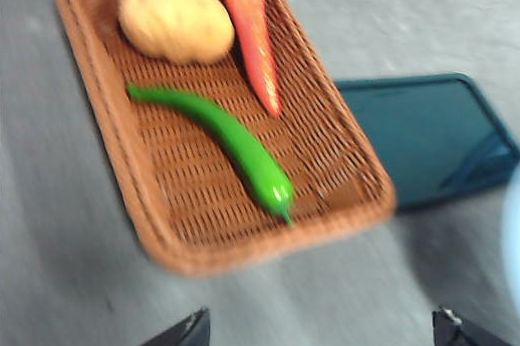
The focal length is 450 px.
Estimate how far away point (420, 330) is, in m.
0.384
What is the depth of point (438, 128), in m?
0.513
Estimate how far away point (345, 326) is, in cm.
36.2
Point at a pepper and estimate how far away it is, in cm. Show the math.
Pixel: (246, 151)
Edge pixels: (159, 87), (293, 199)
Apparent span = √((293 − 159)² + (199 − 87)²) = 175 px
Actual span ≈ 14.8 cm
Distance from the camera = focal length × actual span ÷ apparent span = 450 × 14.8 ÷ 175 = 38.1 cm
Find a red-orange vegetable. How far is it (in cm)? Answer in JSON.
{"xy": [253, 50], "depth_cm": 40.3}
